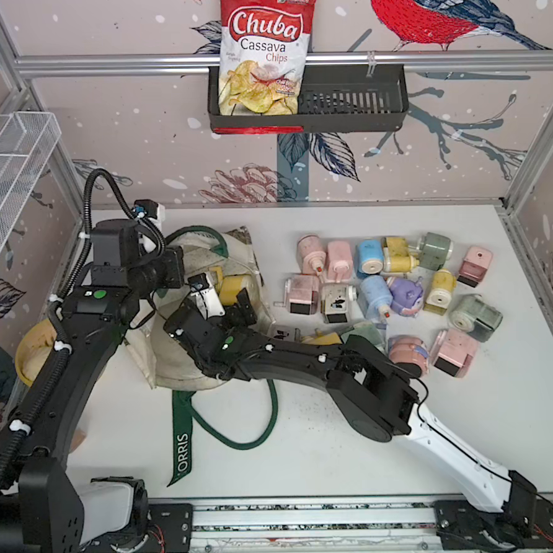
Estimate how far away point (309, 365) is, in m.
0.637
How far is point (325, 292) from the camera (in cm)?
99.9
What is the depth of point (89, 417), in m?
0.876
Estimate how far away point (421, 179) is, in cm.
122.5
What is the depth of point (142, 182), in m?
1.226
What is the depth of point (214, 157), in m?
1.168
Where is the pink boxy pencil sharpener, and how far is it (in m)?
(455, 352), 0.898 m
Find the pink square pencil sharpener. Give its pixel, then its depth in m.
(474, 264), 1.034 m
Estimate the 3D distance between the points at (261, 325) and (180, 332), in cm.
21.0
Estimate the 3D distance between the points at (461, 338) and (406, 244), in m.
0.257
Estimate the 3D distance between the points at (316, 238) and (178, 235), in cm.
33.8
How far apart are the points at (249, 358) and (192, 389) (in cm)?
24.7
